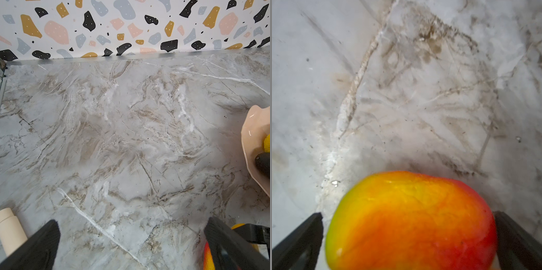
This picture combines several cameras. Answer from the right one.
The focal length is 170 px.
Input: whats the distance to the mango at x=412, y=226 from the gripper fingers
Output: 21 millimeters.
